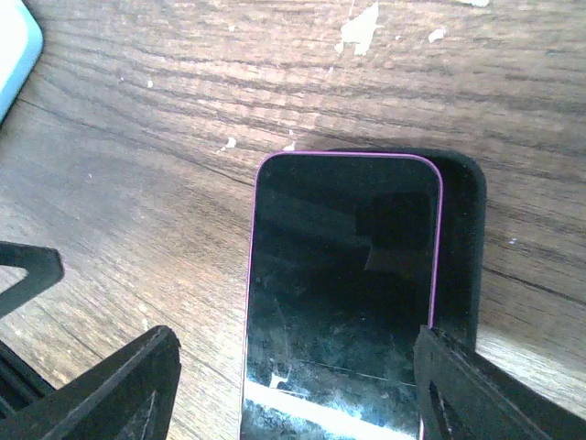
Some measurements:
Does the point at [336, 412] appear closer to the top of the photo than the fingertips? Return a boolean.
false
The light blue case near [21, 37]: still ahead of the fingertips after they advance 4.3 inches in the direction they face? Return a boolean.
true
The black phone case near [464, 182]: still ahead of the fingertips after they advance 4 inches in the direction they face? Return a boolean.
false
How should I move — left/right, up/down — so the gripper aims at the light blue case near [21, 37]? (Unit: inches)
7.5 inches left, then 3.2 inches up
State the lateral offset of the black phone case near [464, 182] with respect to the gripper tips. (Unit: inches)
2.3 inches right
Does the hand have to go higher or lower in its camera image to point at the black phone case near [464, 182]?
up
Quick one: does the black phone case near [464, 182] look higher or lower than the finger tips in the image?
higher
